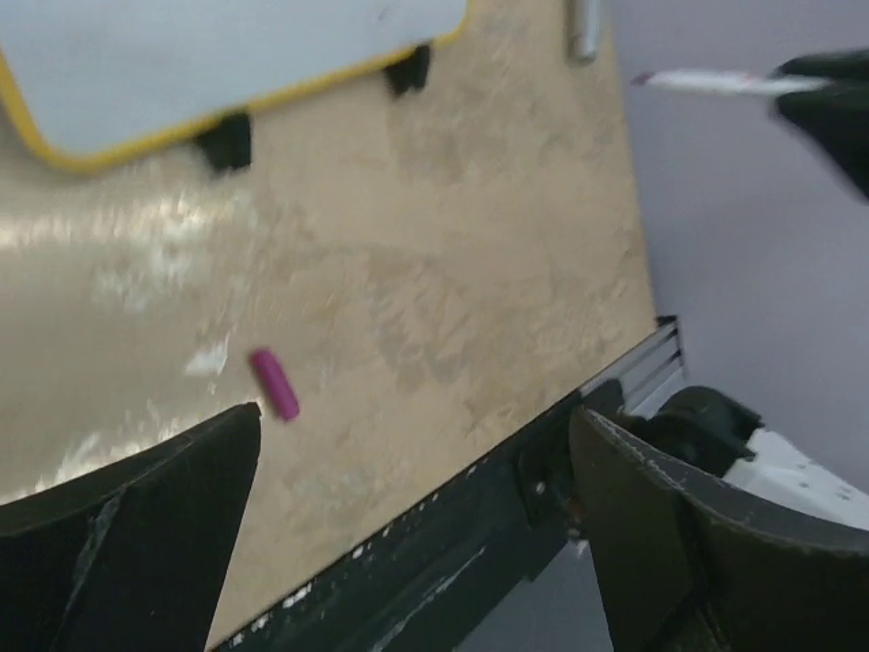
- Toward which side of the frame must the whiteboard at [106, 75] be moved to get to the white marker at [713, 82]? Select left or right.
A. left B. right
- B
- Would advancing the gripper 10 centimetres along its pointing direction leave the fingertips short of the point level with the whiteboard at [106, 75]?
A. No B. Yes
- B
